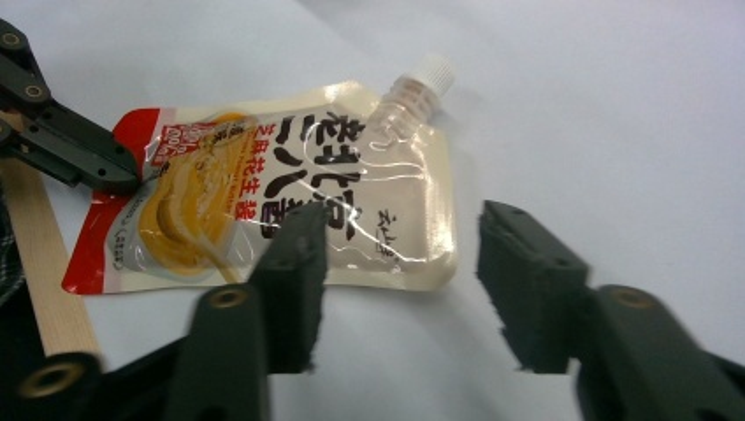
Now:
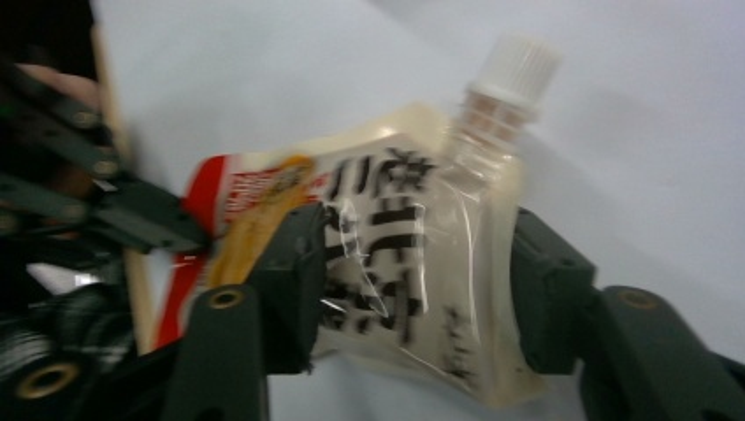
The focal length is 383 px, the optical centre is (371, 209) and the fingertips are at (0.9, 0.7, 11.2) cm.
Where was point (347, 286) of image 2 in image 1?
[291, 204]
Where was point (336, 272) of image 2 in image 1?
[285, 193]
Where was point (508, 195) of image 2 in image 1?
[433, 147]
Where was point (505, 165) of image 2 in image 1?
[422, 128]
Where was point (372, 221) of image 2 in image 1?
[317, 160]
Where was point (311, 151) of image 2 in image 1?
[249, 111]
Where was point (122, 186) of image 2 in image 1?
[53, 113]
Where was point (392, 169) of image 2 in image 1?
[334, 125]
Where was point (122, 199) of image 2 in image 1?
[53, 124]
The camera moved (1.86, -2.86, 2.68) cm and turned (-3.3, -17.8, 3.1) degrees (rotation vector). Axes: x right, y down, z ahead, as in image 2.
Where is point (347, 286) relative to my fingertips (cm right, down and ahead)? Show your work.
In image 1: (291, 204)
Lens distortion: small
Without the rotation = (291, 204) rotated by (3.3, 17.8, -3.1) degrees = (410, 183)
Shift in y = 183 − 286 = -103 px
Pixels from centre = 183 − 209 = -26 px
Depth = (focal length × move down − pixels from centre × move ahead) ÷ shift = (383 × (-2.86) − (-26) × 2.68) ÷ (-103) = (-1095.38 − (-69.68)) ÷ (-103) = -1025.7 ÷ (-103) = 10.0 cm
Right of the camera = (x − centre x) × depth ÷ focal length = (347 − 371) × 10.0 ÷ 383 = -0.6 cm
Down from the camera = (y − centre y) × depth ÷ focal length = (286 − 209) × 10.0 ÷ 383 = 2.0 cm
Offset = (right, down, depth) − fingertips = (-0.6, 2.0, 10.0) − (0.9, 0.7, 11.2) = (-1.5, 1.3, -1.2) cm
Between the fingers? yes
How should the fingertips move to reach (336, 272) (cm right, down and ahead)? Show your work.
In image 1: (285, 193)
Lens distortion: small
Without the rotation = (285, 193) rotated by (3.3, 17.8, -3.1) degrees = (404, 173)
Shift in y = 173 − 272 = -99 px
Pixels from centre = 173 − 209 = -36 px
Depth = (focal length × move down − pixels from centre × move ahead) ÷ shift = (383 × (-2.86) − (-36) × 2.68) ÷ (-99) = (-1095.38 − (-96.48)) ÷ (-99) = -998.9 ÷ (-99) = 10.1 cm
Right of the camera = (x − centre x) × depth ÷ focal length = (336 − 371) × 10.1 ÷ 383 = -0.9 cm
Down from the camera = (y − centre y) × depth ÷ focal length = (272 − 209) × 10.1 ÷ 383 = 1.7 cm
Offset = (right, down, depth) − fingertips = (-0.9, 1.7, 10.1) − (0.9, 0.7, 11.2) = (-1.8, 1.0, -1.1) cm
Between the fingers? yes
